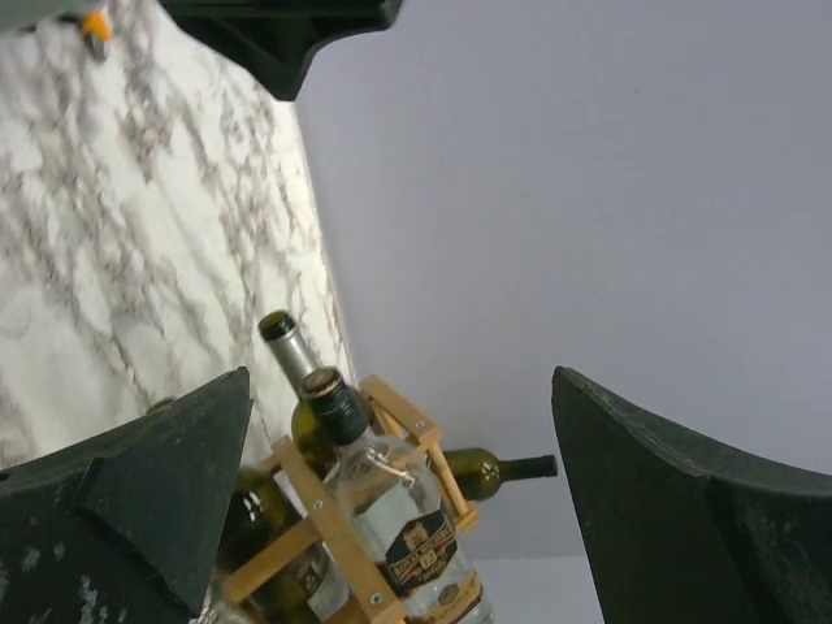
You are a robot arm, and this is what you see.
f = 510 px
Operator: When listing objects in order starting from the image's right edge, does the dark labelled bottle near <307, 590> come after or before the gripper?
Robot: After.
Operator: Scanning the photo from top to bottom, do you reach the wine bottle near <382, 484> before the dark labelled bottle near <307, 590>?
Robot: Yes.
